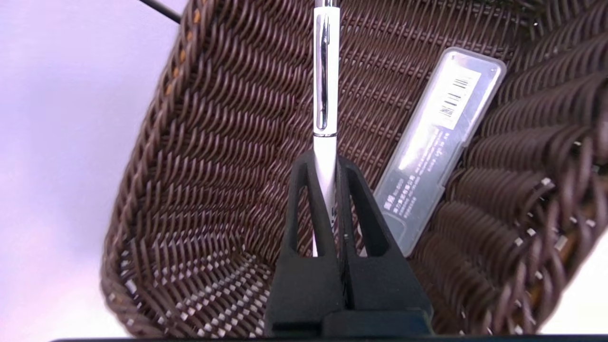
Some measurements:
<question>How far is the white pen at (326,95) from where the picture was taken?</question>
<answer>10.7 cm</answer>
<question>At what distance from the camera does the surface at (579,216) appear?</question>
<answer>9.3 cm</answer>
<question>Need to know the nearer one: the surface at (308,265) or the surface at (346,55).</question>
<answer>the surface at (308,265)</answer>
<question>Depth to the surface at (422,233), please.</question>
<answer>18.6 cm</answer>
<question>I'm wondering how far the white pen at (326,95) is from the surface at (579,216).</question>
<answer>8.8 cm</answer>
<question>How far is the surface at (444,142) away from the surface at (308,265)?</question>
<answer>13.8 cm</answer>
